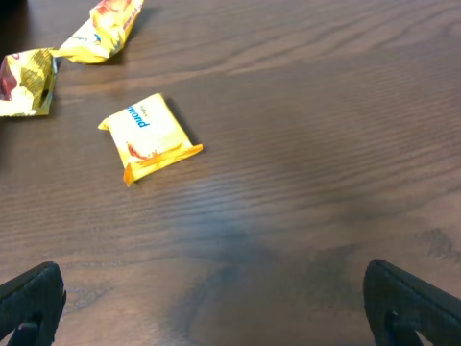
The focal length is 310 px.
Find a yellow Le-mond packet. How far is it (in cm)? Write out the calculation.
Position in the image: (152, 142)
Edges: (134, 103), (165, 167)
Span in pixels = sqrt((165 - 134)^2 + (167 - 103)^2) = 71 px
Actual span ≈ 5.7 cm
Depth = focal length * actual span / span in pixels = 310 * 5.7 / 71 = 24.9 cm
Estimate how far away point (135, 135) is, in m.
0.231
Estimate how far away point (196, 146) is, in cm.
23.4
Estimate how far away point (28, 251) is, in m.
0.215
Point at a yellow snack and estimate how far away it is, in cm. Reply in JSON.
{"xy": [20, 96], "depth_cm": 26.0}
